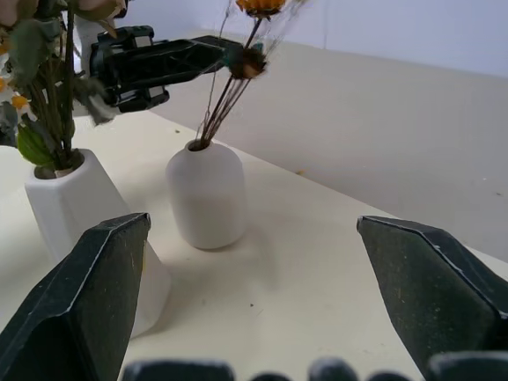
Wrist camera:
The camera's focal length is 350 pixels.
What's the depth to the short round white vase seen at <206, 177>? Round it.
about 29 cm
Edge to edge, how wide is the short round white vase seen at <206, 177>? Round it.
about 7 cm
